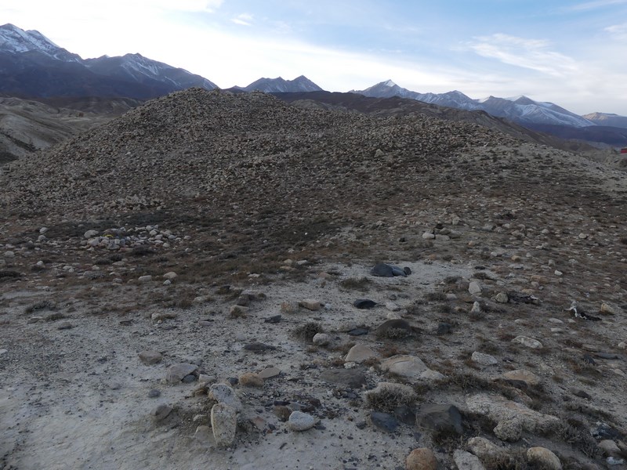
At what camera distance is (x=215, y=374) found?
5.46 meters

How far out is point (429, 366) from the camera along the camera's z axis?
18.0 feet

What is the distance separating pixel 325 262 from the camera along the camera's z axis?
10680 millimetres

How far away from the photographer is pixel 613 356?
599 cm

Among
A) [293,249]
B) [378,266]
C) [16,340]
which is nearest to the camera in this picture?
[16,340]

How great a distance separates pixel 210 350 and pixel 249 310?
162cm

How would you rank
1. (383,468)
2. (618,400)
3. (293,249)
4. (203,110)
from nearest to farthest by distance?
(383,468) < (618,400) < (293,249) < (203,110)

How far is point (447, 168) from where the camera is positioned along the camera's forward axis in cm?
2055

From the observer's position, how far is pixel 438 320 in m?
7.10

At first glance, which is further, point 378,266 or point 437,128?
point 437,128

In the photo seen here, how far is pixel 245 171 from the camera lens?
22234 millimetres

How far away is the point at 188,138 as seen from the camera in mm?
28141

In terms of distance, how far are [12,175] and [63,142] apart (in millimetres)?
6465

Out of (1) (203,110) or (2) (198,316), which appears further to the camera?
(1) (203,110)

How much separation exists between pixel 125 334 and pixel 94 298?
2.23 m

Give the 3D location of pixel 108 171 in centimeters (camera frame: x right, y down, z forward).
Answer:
(-1187, -370, 2342)

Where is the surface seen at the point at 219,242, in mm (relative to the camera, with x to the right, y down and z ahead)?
(-3126, 246, 13391)

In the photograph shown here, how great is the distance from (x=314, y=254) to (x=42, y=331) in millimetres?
6585

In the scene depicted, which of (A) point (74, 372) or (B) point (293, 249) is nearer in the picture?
(A) point (74, 372)

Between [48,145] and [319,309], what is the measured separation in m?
56.9

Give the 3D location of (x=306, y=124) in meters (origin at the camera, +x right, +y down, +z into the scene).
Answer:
(-0.58, -8.69, 31.69)

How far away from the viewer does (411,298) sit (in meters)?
8.14

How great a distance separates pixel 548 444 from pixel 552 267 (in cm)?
666
